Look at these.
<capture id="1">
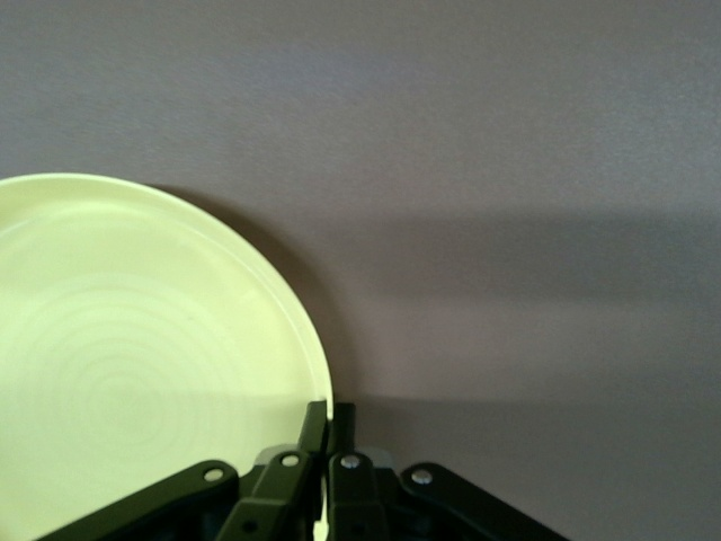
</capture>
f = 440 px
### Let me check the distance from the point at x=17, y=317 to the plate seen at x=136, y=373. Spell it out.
forty-eight millimetres

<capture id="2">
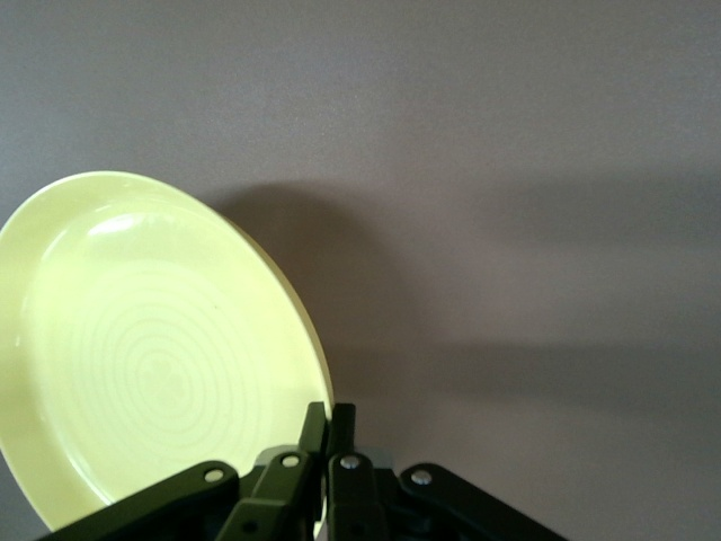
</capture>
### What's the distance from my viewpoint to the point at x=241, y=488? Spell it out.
one hundred eleven millimetres

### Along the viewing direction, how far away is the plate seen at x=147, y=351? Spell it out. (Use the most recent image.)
two hundred four millimetres

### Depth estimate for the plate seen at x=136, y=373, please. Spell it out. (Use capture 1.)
one hundred sixty-three millimetres

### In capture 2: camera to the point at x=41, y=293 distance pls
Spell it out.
two hundred twelve millimetres

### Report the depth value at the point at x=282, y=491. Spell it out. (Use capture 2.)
one hundred two millimetres

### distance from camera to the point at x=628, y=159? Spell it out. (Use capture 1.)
one hundred forty-two millimetres

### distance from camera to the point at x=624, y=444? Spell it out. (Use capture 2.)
two hundred nineteen millimetres

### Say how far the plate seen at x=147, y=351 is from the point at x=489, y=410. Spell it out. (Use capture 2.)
one hundred seventy-five millimetres

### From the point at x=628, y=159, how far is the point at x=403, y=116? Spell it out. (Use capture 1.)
seventy-five millimetres

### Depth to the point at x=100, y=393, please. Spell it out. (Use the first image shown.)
one hundred sixty-five millimetres

